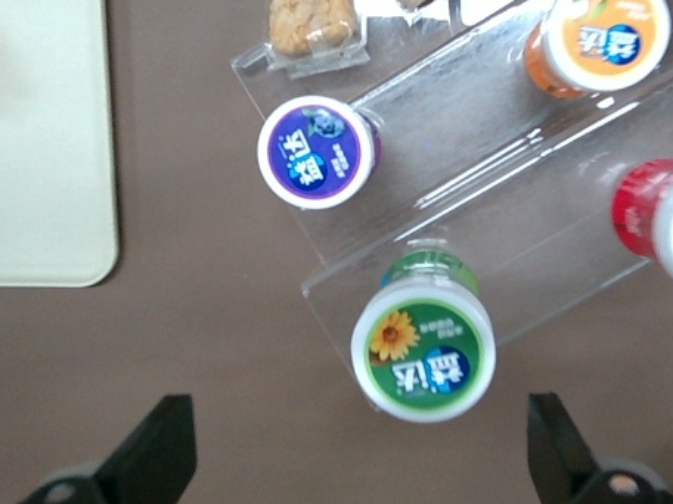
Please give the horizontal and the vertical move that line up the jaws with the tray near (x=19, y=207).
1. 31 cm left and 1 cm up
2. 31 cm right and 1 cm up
1
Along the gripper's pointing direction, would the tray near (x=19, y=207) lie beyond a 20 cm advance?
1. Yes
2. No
1
